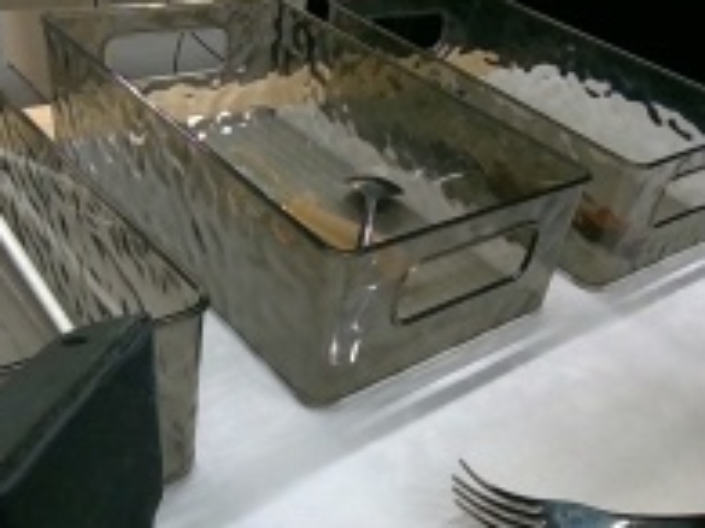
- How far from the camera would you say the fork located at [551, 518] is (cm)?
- Approximately 27.9 centimetres.
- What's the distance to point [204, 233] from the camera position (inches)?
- Close to 13.5 inches.
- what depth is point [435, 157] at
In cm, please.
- Roughly 43.4 centimetres.
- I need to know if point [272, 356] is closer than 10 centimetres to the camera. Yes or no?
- no
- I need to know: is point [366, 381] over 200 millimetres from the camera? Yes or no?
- yes
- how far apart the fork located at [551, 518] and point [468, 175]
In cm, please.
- Roughly 19.8 centimetres in a straight line.
